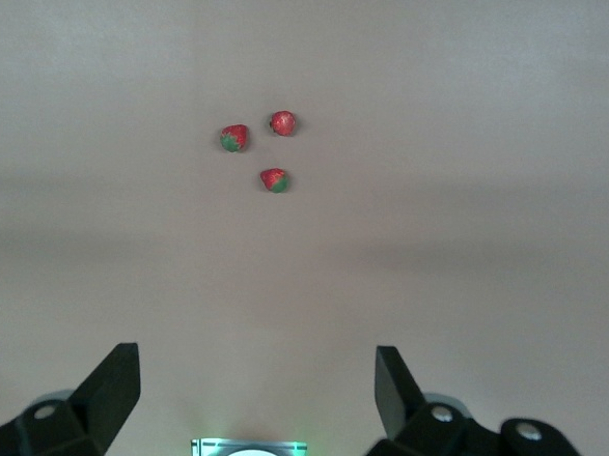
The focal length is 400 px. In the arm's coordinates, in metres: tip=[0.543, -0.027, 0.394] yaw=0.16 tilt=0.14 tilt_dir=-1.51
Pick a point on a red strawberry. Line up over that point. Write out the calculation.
Red strawberry: pixel (233, 135)
Where the gripper would land: (280, 182)
Error right in the image: about -0.057 m
Error up in the image: about 0.062 m
Image right, in the arm's axes = (cos(yaw), sin(yaw)) = (cos(0.16), sin(0.16)) = (0.987, 0.159)
Image up, in the arm's axes = (-sin(yaw), cos(yaw)) = (-0.159, 0.987)
Move = error right * image right + error up * image up = -0.057 * (0.987, 0.159) + 0.062 * (-0.159, 0.987) = (-0.066, 0.052) m
Target = tip + move = (0.543, -0.027) + (-0.066, 0.052) = (0.477, 0.025) m
Distance to move = sqrt((-0.066)^2 + 0.052^2) = 0.084 m
Lined up before moving (within 0.02 m)? 0.084 >= 0.02, so no
